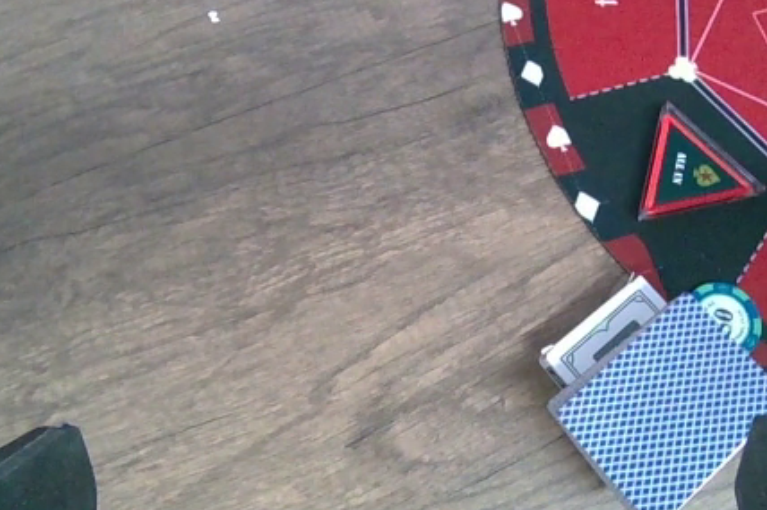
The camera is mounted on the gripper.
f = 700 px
The horizontal offset in the image from the tool tip to the teal-edged chip located at column 733, row 310 is 16 centimetres right.
From the hand's current position, the triangular marker located at column 694, row 176 is to the right.
In the pointing direction, the distance still to close between the jaws and the triangular marker located at column 694, row 176 is 28 centimetres.
